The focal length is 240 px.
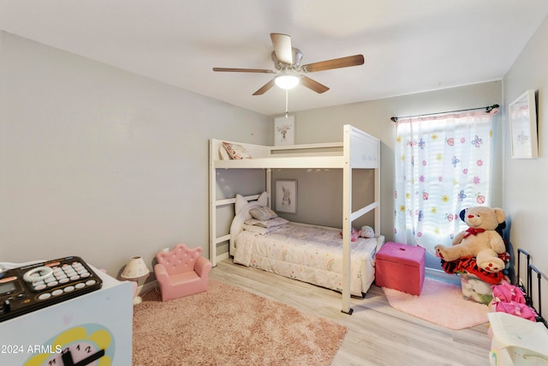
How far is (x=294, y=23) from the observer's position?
5.24 feet

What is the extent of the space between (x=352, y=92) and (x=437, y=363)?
2717 millimetres

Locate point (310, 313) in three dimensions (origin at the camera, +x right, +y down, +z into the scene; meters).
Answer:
(0.34, 1.21, 2.21)

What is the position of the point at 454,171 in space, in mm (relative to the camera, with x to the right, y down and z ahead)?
(2075, -138, 2750)

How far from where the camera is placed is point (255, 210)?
3.66m

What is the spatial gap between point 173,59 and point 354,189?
271 cm

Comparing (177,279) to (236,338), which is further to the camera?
(177,279)

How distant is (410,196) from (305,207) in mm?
1511

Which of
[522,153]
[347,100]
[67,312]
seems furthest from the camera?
[347,100]

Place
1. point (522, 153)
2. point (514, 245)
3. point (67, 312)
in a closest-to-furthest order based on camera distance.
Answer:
1. point (67, 312)
2. point (522, 153)
3. point (514, 245)

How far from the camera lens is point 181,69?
2.31 m

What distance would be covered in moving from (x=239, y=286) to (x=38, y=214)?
191 centimetres

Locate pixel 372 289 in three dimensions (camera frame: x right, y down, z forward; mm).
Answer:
(1100, 1181, 2656)

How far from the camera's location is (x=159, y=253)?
8.54ft

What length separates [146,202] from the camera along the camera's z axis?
2.55 meters

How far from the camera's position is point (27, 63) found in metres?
1.80

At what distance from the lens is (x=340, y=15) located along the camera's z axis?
1.52 meters

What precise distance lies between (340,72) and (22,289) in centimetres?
264

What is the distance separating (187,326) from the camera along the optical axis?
2.01m

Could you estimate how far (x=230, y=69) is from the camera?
1.80 metres

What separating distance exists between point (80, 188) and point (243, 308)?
1.82 m

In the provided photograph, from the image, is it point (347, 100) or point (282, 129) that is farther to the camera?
point (282, 129)

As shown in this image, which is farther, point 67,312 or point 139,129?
point 139,129
